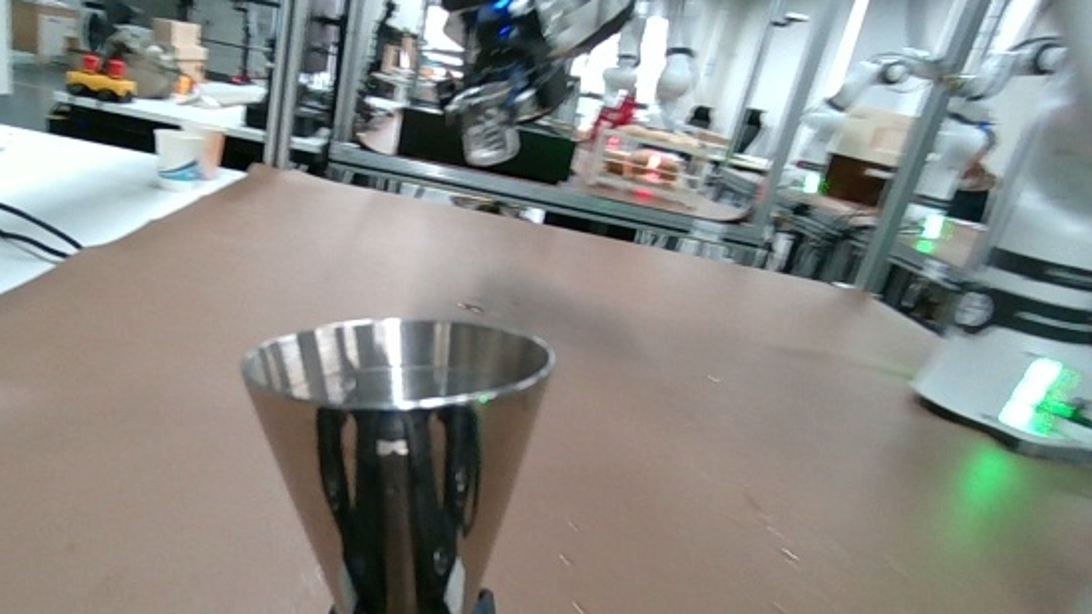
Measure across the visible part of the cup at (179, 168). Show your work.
Real size ≈ 8.6 cm
Opposite edges: (179, 132), (179, 189)
Apparent size = 189 - 132 = 57 px
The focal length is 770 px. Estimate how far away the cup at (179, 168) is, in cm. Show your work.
Depth = focal length · real size / apparent size = 770 · 8.6 / 57 = 116.2 cm
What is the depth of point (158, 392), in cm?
55.3
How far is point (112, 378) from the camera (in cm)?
55.8
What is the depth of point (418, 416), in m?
0.103
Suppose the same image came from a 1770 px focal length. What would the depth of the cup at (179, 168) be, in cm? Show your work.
Depth = focal length · real size / apparent size = 1770 · 8.6 / 57 = 267.1 cm
